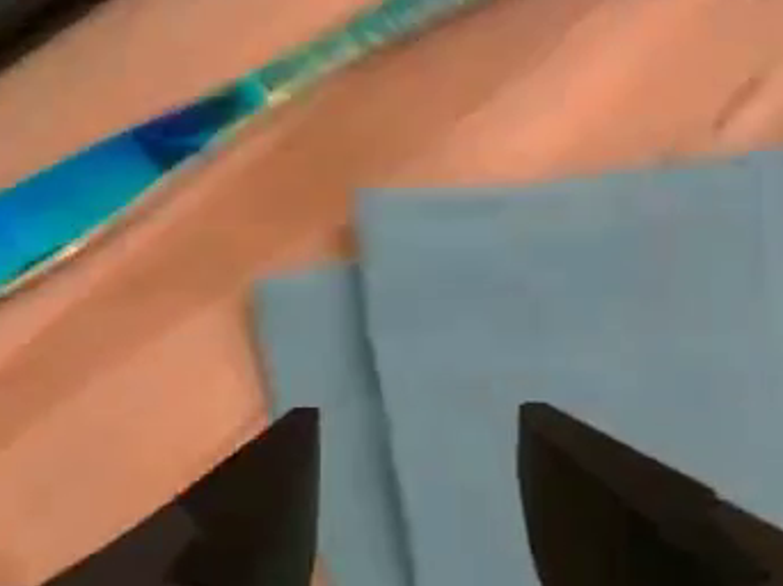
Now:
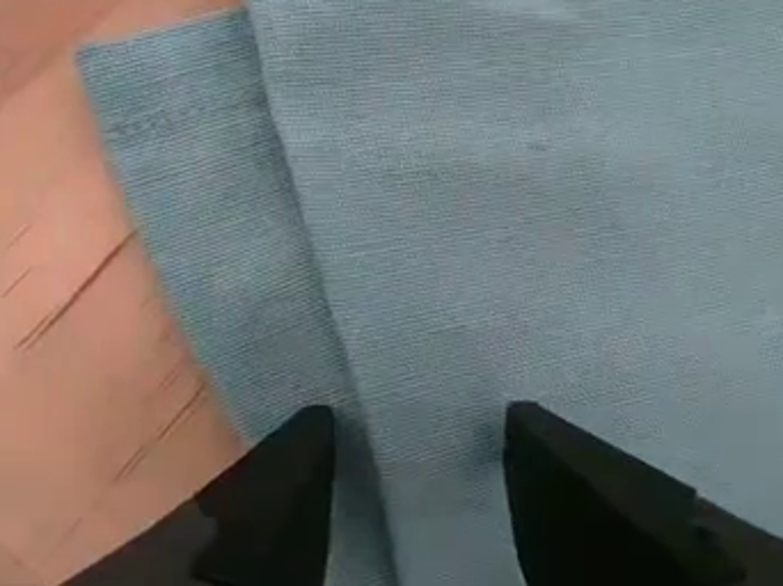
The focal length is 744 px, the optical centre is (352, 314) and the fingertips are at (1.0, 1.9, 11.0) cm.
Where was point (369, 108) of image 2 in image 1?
[431, 323]
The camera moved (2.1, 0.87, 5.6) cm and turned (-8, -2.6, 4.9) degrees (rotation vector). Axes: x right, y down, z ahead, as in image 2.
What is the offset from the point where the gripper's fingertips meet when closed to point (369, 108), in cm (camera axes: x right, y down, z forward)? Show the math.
Match in image 1: (431, 323)
Lens distortion: small
Corrected for the turn = (431, 323) rotated by (8, 2.6, -4.9) degrees = (462, 210)
Parallax in y = 210 - 108 = 102 px
Pixels from centre = 210 - 314 = -104 px
Depth = (focal length * move down - pixels from centre * move ahead) / parallax = (744 * 0.87 - (-104) * 5.6) / 102 = (647.28 - (-582.4)) / 102 = 1229.68 / 102 = 12.1 cm
Right of the camera = (x - centre x) * depth / focal length = (369 - 352) * 12.1 / 744 = 0.3 cm
Down from the camera = (y - centre y) * depth / focal length = (108 - 314) * 12.1 / 744 = -3.4 cm
From the fingertips = (right, down, depth) - fingertips = (0.3, -3.4, 12.1) - (1.0, 1.9, 11.0) = (-0.7, -5.3, 1.1) cm
Between the fingers? no
